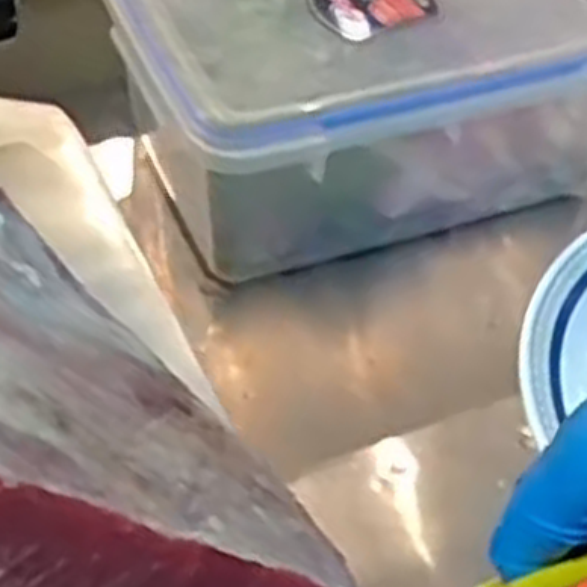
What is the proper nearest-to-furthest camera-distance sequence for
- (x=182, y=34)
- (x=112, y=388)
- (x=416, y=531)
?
(x=112, y=388) → (x=416, y=531) → (x=182, y=34)

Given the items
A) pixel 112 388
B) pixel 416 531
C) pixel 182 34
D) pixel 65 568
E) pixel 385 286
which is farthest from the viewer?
pixel 385 286

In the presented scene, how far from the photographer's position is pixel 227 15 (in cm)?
69.0

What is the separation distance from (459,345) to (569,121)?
166 mm

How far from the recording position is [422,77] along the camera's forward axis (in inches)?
26.43

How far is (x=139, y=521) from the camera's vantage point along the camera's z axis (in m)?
0.227

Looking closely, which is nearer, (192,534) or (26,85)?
(192,534)

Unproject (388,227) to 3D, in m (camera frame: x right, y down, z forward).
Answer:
(0.060, -0.042, 0.748)

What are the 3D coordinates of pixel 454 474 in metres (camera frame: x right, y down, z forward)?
(0.084, 0.093, 0.612)

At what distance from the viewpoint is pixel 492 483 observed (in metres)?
0.613

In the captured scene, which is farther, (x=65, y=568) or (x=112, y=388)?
(x=112, y=388)

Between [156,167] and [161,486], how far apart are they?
520 millimetres

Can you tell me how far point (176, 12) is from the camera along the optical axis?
0.687m

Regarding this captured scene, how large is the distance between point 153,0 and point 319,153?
14.9cm

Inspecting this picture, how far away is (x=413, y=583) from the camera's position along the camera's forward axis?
0.598 metres

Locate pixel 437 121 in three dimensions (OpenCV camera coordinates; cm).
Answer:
(8.2, -9.8, 66.4)

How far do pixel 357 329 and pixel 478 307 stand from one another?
3.50 inches

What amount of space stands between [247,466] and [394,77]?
40.3 cm

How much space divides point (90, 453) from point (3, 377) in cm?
2.3

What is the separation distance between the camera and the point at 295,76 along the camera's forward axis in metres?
0.657

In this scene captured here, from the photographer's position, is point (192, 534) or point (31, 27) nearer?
point (192, 534)

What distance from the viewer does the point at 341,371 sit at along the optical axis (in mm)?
750

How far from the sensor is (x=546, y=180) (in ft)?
2.501
